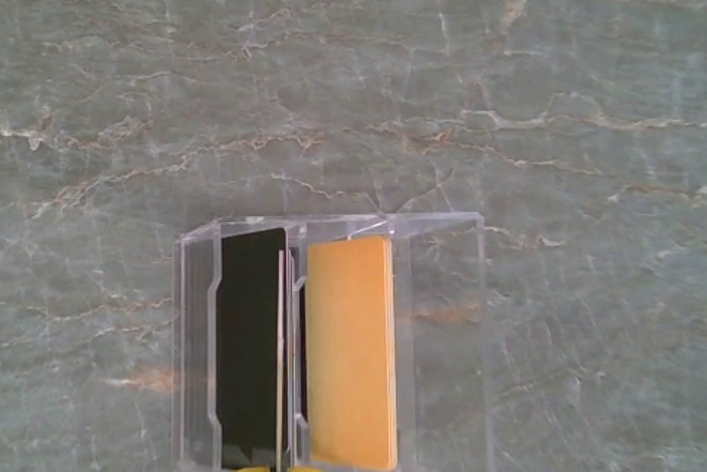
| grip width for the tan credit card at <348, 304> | 0.035 m |
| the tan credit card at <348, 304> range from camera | 0.221 m |
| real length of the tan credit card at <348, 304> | 0.084 m |
